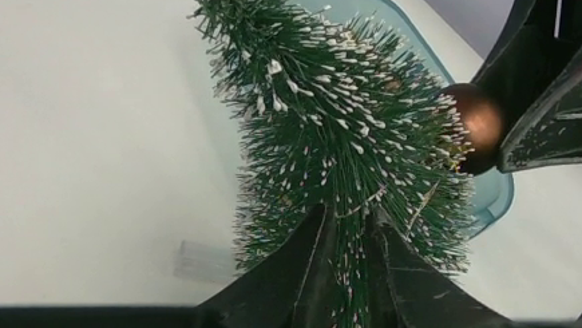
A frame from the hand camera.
If the tree and the glossy brown ball ornament were towed in a line straight toward the camera, would the glossy brown ball ornament be in front?
A. no
B. yes
Answer:
A. no
Is a leftward sweep from the image centre the one that risks meeting the glossy brown ball ornament?
A. no
B. yes
Answer:
A. no
Taking horizontal pixel position as a number rising toward the right, does the glossy brown ball ornament score lower than the tree?
A. no
B. yes
Answer:
A. no
A helper must lay a rope straight from the camera to one object. Which requires the shortest rope, the glossy brown ball ornament or the tree?
A. the glossy brown ball ornament
B. the tree
Answer:
B. the tree
